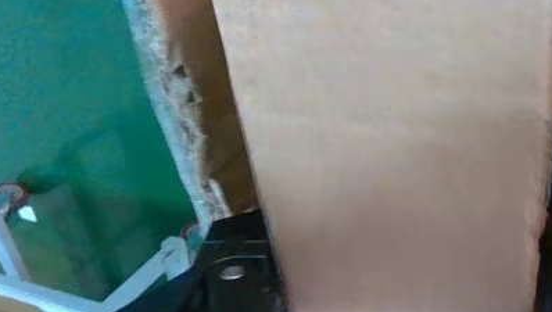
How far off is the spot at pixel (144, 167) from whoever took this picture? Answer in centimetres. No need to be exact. 171 cm from the camera.
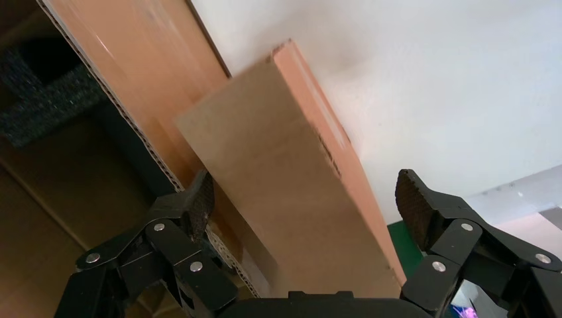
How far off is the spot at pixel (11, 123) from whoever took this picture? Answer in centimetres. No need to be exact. 32 cm from the camera.
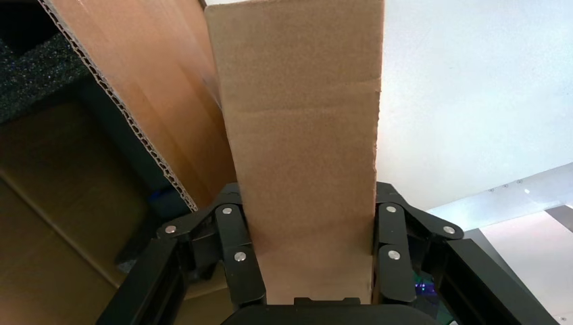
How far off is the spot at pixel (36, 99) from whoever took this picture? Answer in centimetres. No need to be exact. 29 cm from the camera.
